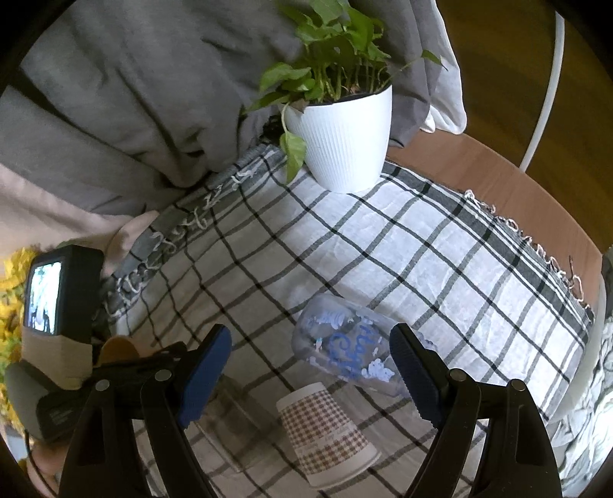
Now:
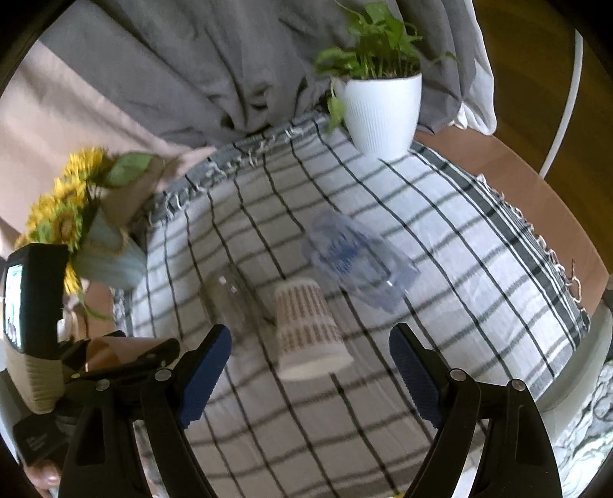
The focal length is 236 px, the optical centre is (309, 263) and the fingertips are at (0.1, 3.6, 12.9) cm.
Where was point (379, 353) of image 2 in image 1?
[403, 430]
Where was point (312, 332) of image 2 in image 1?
[335, 448]
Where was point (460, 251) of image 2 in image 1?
[466, 293]
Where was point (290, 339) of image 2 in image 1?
[312, 461]
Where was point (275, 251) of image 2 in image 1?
[256, 341]
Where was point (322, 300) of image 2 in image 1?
[333, 405]
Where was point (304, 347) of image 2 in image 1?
[330, 467]
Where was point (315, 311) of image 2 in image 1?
[329, 423]
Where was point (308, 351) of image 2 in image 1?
[336, 470]
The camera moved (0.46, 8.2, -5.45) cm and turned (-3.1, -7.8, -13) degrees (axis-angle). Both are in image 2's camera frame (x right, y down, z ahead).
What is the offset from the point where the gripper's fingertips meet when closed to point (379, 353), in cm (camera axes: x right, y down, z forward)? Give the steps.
In image 1: (403, 430)
Lens distortion: too large to triangulate
Estimated depth ≈ 23.4 cm
Right of the camera ≈ 7.5 cm
Down from the camera ≈ 9.8 cm
From the fingertips = (right, down, depth) − fingertips = (7.5, 9.8, 23.4) − (0.1, 3.6, 12.9) = (7.4, 6.2, 10.5) cm
Would the fingertips close on that exact spot? no
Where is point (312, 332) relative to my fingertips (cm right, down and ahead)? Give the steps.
In image 1: (335, 448)
Lens distortion: too large to triangulate
Estimated depth ≈ 20.3 cm
Right of the camera ≈ 0.3 cm
Down from the camera ≈ 6.1 cm
From the fingertips = (right, down, depth) − fingertips = (0.3, 6.1, 20.3) − (0.1, 3.6, 12.9) = (0.2, 2.5, 7.4) cm
Would the fingertips close on that exact spot? no
